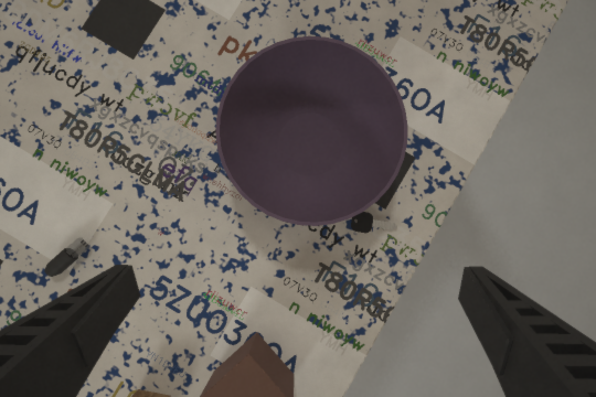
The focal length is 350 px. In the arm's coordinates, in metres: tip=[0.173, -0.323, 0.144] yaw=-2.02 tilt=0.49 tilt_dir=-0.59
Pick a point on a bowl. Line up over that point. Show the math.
Bowl: pixel (311, 130)
Spot straight below the gripper: (298, 238)
Error right in the picture ≈ 0.014 m
Error up in the picture ≈ 0.103 m
Picture right, in the arm's axes = (cos(yaw), sin(yaw)) = (cos(-2.02), sin(-2.02)) = (-0.434, -0.901)
Picture up, in the arm's axes = (-sin(yaw), cos(yaw)) = (0.901, -0.434)
Move = error right * picture right + error up * picture up = 0.014 * (-0.434, -0.901) + 0.103 * (0.901, -0.434) = (0.087, -0.057) m
Goal = tip + move = (0.173, -0.323) + (0.087, -0.057) = (0.260, -0.380) m
Distance to move = sqrt(0.087^2 + (-0.057)^2) = 0.104 m
Already lined up (within 0.02 m)? 0.104 >= 0.02, so no
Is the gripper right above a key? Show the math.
Key: pixel (369, 223)
Spot straight below the gripper: (298, 238)
Error right in the picture ≈ 0.068 m
Error up in the picture ≈ 0.014 m
Picture right, in the arm's axes = (cos(yaw), sin(yaw)) = (cos(-2.02), sin(-2.02)) = (-0.434, -0.901)
Picture up, in the arm's axes = (-sin(yaw), cos(yaw)) = (0.901, -0.434)
Move = error right * picture right + error up * picture up = 0.068 * (-0.434, -0.901) + 0.014 * (0.901, -0.434) = (-0.017, -0.067) m
Goal = tip + move = (0.173, -0.323) + (-0.017, -0.067) = (0.156, -0.390) m
Distance to move = sqrt((-0.017)^2 + (-0.067)^2) = 0.069 m
Lined up (within 0.02 m)? 0.069 >= 0.02, so no
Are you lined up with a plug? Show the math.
Plug: pixel (66, 257)
Spot straight below the gripper: (298, 238)
Error right in the picture ≈ -0.210 m
Error up in the picture ≈ -0.015 m
Picture right, in the arm's axes = (cos(yaw), sin(yaw)) = (cos(-2.02), sin(-2.02)) = (-0.434, -0.901)
Picture up, in the arm's axes = (-sin(yaw), cos(yaw)) = (0.901, -0.434)
Move = error right * picture right + error up * picture up = -0.210 * (-0.434, -0.901) + (-0.015) * (0.901, -0.434) = (0.078, 0.196) m
Goal = tip + move = (0.173, -0.323) + (0.078, 0.196) = (0.251, -0.127) m
Distance to move = sqrt(0.078^2 + 0.196^2) = 0.211 m
Lined up (within 0.02 m)? 0.211 >= 0.02, so no
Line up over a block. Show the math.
Block: pixel (252, 373)
Spot straight below the gripper: (298, 238)
Error right in the picture ≈ -0.037 m
Error up in the picture ≈ -0.103 m
Picture right, in the arm's axes = (cos(yaw), sin(yaw)) = (cos(-2.02), sin(-2.02)) = (-0.434, -0.901)
Picture up, in the arm's axes = (-sin(yaw), cos(yaw)) = (0.901, -0.434)
Move = error right * picture right + error up * picture up = -0.037 * (-0.434, -0.901) + (-0.103) * (0.901, -0.434) = (-0.077, 0.078) m
Goal = tip + move = (0.173, -0.323) + (-0.077, 0.078) = (0.096, -0.245) m
Distance to move = sqrt((-0.077)^2 + 0.078^2) = 0.110 m
Already lined up (within 0.02 m)? 0.110 >= 0.02, so no
